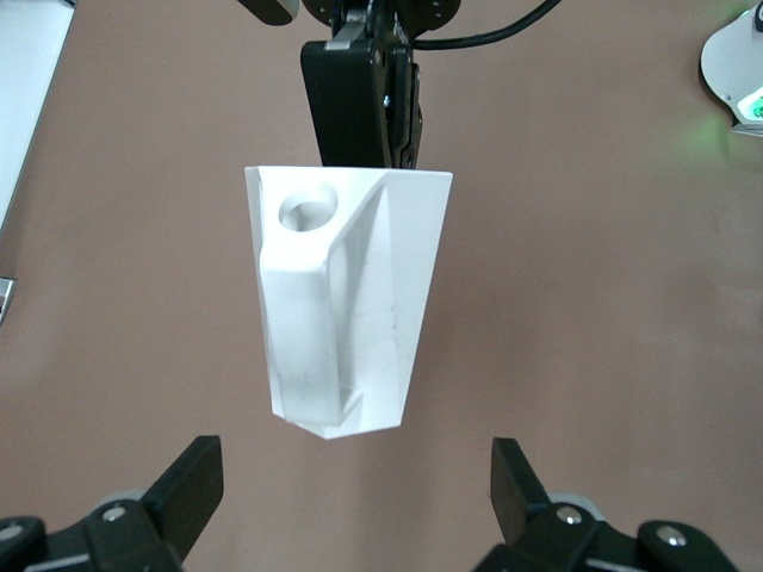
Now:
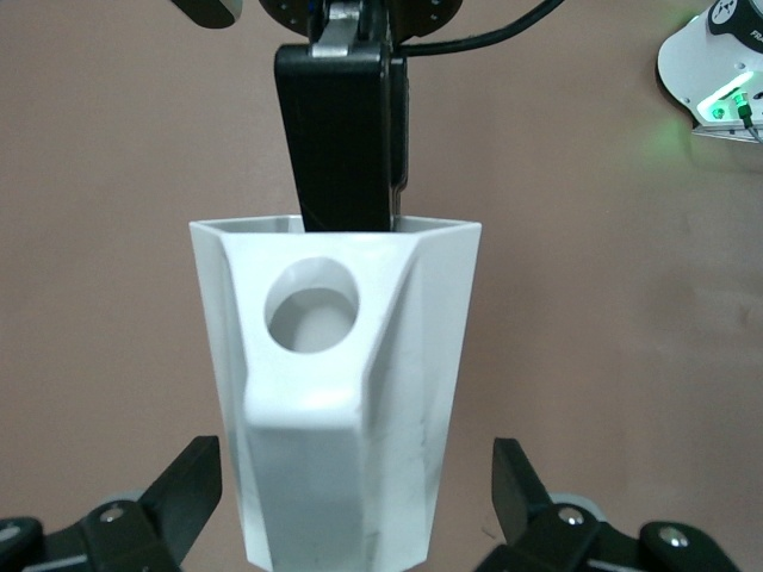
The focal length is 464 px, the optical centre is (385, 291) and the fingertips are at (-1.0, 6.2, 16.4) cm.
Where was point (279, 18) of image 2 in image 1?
[321, 19]
